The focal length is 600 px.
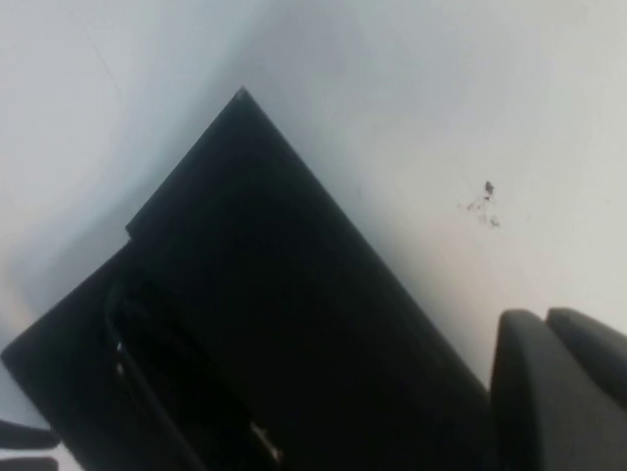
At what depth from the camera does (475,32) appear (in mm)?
222

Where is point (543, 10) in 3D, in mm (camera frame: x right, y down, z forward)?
(82, -80, 218)

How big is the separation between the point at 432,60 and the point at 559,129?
0.052m

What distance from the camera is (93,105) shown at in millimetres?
247

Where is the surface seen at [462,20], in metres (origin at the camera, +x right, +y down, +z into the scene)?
(0.054, -0.078, 0.223)

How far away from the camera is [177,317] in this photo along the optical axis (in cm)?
20.7

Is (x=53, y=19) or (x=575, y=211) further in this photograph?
(x=53, y=19)

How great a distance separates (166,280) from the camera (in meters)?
0.206

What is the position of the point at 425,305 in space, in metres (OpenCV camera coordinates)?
(0.041, 0.026, 0.221)

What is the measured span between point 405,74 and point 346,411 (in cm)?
12.3

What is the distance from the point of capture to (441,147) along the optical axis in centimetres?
22.2

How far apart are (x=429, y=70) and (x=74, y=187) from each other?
0.484 ft

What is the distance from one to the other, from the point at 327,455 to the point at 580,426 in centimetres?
13.6

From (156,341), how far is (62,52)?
0.424 ft

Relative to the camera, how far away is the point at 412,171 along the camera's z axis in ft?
0.733

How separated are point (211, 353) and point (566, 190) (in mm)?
136

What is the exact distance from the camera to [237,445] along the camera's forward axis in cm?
20.5

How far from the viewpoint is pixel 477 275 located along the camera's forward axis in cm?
21.9

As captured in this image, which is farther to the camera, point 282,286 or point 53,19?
point 53,19

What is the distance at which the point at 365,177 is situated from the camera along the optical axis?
0.226 metres
